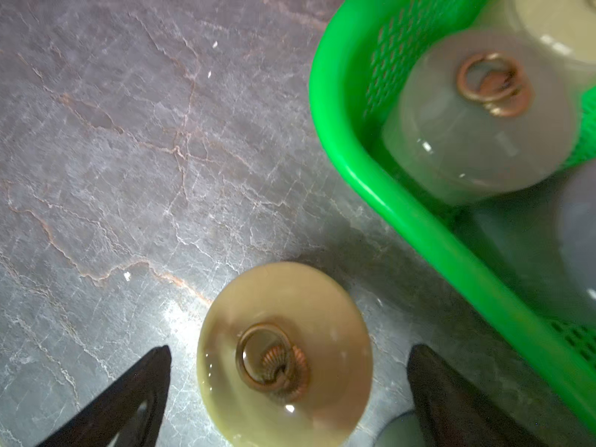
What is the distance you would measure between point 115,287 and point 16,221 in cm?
11.4

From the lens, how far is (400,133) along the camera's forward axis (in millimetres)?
133

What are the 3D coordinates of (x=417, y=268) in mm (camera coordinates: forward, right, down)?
(202, 92, 33)

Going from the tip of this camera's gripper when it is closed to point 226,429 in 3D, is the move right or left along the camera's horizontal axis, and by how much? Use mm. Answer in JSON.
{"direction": "left", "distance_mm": 26}

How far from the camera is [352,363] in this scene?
0.361ft

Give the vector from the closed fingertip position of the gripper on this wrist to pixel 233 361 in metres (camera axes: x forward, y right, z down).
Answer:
(0.010, -0.023, 0.005)

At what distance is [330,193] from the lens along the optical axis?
21.2 centimetres

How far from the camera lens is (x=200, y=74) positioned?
0.229 meters

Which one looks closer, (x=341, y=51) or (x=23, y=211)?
(x=341, y=51)

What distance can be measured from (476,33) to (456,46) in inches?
0.52

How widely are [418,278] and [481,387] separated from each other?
8.2cm

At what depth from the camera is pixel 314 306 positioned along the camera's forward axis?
0.371 feet

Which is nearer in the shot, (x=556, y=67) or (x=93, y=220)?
(x=556, y=67)

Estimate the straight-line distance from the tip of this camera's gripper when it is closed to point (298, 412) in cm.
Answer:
2.4

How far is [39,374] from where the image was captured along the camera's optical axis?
0.194 meters

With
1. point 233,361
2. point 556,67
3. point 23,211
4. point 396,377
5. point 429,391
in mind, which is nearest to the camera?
point 429,391

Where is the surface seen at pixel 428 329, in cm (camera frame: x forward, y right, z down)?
(19.6, 9.8, 7.5)

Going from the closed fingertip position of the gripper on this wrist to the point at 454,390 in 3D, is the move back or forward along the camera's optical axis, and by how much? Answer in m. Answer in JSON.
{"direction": "back", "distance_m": 0.023}

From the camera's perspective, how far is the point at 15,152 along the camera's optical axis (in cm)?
22.1

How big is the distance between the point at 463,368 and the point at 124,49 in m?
0.392

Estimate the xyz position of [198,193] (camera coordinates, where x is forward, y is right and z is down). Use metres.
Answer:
(0.214, -0.087, -0.025)

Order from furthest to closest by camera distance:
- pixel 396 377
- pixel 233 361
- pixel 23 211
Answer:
pixel 23 211
pixel 396 377
pixel 233 361

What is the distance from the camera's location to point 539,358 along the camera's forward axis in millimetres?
103

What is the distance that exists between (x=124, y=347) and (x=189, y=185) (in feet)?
0.441

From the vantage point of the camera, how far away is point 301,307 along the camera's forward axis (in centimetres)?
11.1

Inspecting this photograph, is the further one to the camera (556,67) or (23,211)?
(23,211)

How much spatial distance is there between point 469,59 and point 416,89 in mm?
24
